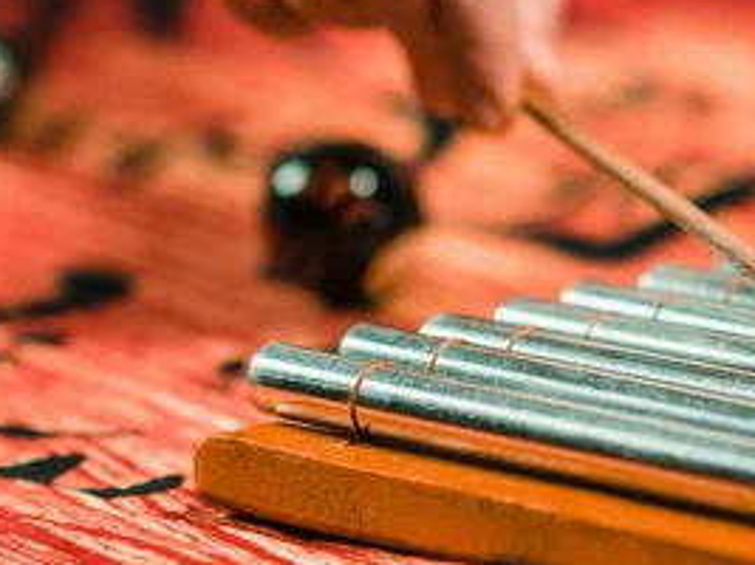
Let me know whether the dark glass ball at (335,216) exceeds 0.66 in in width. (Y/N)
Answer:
Y.
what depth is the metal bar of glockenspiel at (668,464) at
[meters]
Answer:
0.551 m.
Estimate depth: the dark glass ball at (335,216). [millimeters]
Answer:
725 mm.
